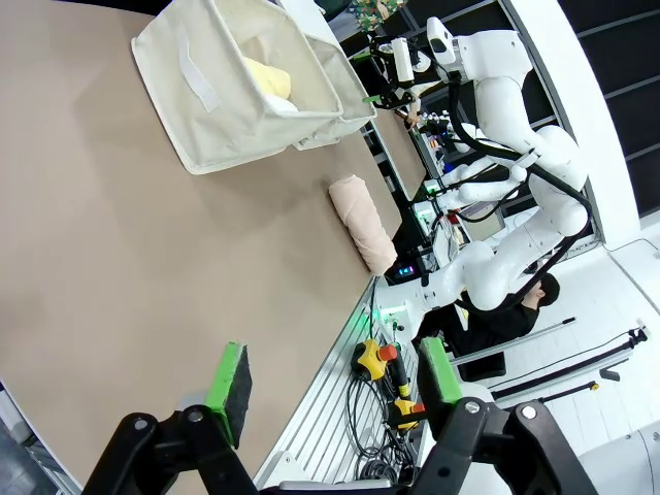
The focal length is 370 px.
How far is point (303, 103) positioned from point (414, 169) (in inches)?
79.63

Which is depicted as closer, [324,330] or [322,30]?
[324,330]

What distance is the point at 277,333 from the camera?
1.536 ft

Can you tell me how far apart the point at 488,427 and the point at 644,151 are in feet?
17.146

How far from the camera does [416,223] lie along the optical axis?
2.059 m

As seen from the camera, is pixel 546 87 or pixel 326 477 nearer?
pixel 326 477

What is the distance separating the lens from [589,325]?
123.69 inches

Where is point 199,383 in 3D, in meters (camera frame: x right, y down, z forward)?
(-0.125, 0.125, 0.332)

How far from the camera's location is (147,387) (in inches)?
11.04

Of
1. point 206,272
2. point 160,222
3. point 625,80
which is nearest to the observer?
point 160,222

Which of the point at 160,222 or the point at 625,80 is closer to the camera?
the point at 160,222

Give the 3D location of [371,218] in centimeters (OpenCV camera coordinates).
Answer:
(8.7, -7.2, 76.1)

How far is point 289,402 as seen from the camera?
0.433m

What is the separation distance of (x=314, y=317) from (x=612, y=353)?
0.649m

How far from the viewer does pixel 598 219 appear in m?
3.925

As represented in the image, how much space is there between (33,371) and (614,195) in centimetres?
524.0

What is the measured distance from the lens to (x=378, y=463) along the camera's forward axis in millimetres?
798

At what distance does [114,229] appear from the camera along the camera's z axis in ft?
1.012

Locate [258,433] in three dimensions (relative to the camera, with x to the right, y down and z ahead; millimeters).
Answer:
(-77, 195, 367)

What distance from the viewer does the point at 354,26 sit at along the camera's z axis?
284.3 centimetres

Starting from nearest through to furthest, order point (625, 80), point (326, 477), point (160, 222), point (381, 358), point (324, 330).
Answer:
point (160, 222)
point (324, 330)
point (326, 477)
point (381, 358)
point (625, 80)

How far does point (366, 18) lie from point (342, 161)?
2.602 metres

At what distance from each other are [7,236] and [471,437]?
1.035 feet
